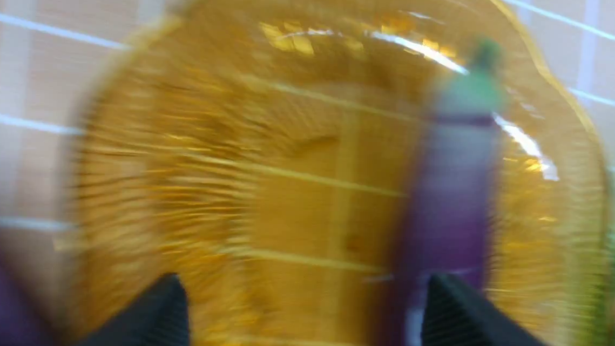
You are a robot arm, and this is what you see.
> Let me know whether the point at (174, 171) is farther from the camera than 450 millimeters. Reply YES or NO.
NO
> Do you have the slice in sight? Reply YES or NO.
NO
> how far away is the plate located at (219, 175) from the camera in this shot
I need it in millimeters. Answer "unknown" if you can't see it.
214
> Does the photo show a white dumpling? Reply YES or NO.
NO
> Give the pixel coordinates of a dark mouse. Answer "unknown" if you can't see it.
unknown
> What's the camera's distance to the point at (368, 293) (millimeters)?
234
